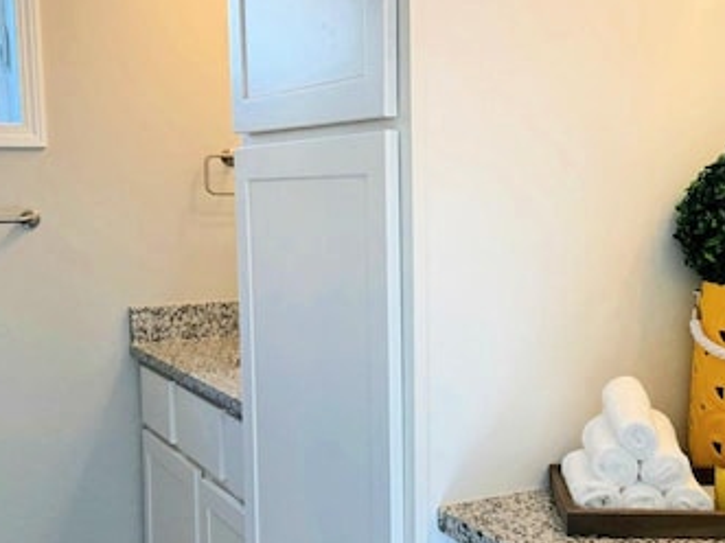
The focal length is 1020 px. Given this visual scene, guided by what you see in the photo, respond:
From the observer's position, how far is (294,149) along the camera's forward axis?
1560 millimetres

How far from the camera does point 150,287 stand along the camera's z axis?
2.74 m

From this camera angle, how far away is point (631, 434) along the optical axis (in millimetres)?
1251

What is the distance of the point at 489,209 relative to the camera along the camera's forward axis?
1324mm

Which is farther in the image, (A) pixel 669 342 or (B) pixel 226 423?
(B) pixel 226 423

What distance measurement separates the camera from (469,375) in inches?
52.6

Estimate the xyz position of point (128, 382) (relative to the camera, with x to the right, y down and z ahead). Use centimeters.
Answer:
(-62, 30, 274)

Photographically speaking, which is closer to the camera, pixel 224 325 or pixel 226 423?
pixel 226 423

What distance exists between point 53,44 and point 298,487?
1.49 m

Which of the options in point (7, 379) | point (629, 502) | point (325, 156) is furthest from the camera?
point (7, 379)

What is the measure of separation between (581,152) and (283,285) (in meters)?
0.52

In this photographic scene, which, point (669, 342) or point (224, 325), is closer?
point (669, 342)

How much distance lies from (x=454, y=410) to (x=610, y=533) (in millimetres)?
257

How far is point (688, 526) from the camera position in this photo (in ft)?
3.86

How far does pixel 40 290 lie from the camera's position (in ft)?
8.60

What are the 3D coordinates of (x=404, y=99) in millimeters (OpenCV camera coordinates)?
(52, -213, 1272)

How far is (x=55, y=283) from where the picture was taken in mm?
2633

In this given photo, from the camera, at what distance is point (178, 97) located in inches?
107

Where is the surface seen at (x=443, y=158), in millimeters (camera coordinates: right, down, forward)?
(102, -141, 1285)

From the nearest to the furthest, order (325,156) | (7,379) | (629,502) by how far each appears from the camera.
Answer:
(629,502) → (325,156) → (7,379)

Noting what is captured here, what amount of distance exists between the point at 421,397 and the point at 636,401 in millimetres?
278

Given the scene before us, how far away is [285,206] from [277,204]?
34 millimetres

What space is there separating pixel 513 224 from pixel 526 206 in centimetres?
3
